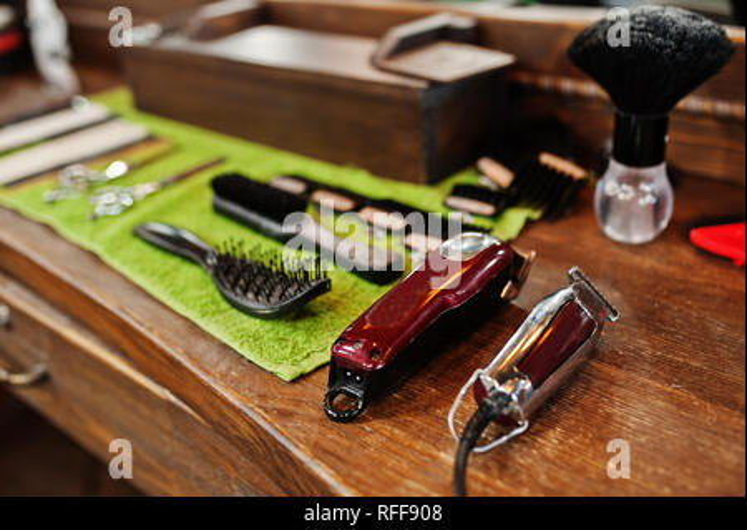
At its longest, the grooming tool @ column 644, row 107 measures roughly 5.6 in.
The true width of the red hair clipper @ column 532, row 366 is 1.4 in.
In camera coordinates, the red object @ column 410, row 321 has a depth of 22.9 in.
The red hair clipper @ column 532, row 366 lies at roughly 22.1 in from the camera.
